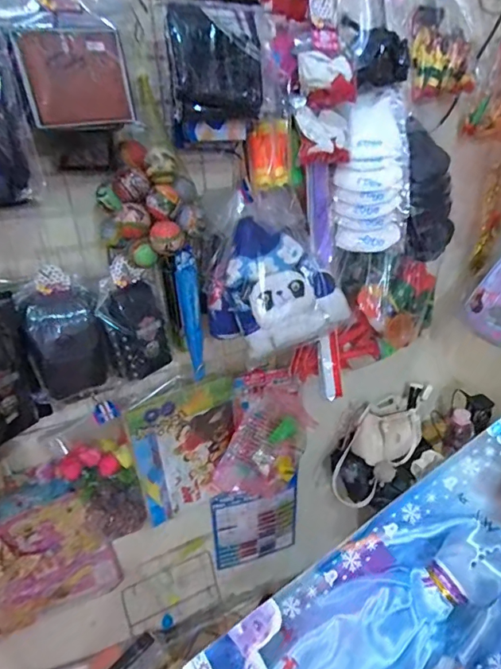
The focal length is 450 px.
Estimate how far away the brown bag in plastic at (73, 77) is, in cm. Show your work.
Edges: (21, 75), (127, 76)
Real size ≈ 13.3 cm
Size in pixels = √((127 - 21)² + (76 - 75)²) = 106 px
Distance from the camera = focal length · real size / size in pixels = 450 · 13.3 / 106 = 56.5 cm
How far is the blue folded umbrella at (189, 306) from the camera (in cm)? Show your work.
Edges: (183, 249), (196, 381)
Real size ≈ 24.5 cm
Size in pixels = √((196 - 183)² + (381 - 249)²) = 133 px
Distance from the camera = focal length · real size / size in pixels = 450 · 24.5 / 133 = 82.9 cm
